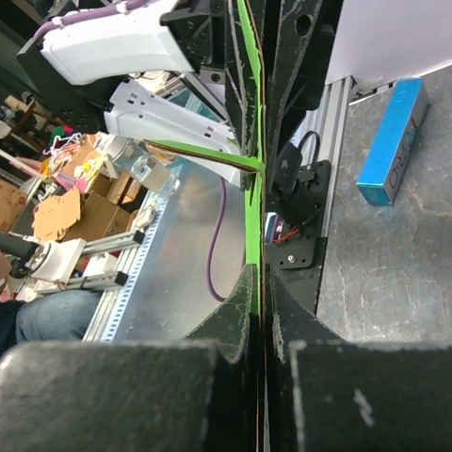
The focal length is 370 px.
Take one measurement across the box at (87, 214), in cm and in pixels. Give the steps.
Real span ≈ 65.3 cm
Edges: (35, 214), (129, 214)
Apparent span = 129 − 35 = 94 px
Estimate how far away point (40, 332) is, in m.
0.911
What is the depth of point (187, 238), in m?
0.769
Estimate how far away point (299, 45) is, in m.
0.178
